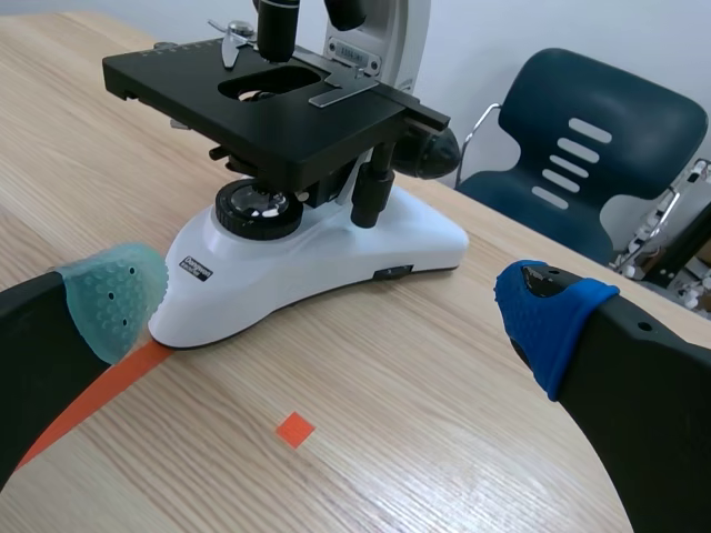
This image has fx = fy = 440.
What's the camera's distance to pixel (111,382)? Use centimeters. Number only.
28.7
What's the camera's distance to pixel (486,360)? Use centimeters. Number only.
37.6
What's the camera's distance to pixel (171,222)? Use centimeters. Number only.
41.3
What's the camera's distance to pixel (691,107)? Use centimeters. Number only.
97.2
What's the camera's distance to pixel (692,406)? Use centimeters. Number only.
6.3
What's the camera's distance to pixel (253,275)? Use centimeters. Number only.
30.5
